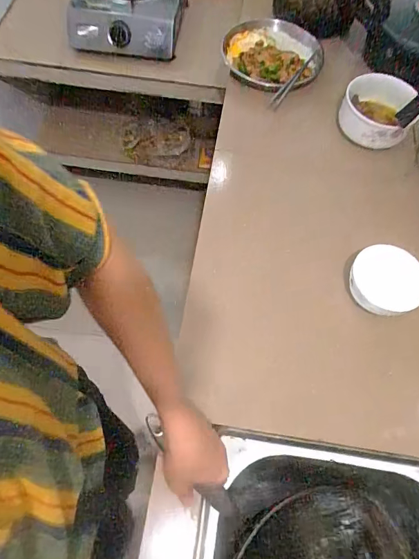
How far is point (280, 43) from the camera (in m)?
0.795
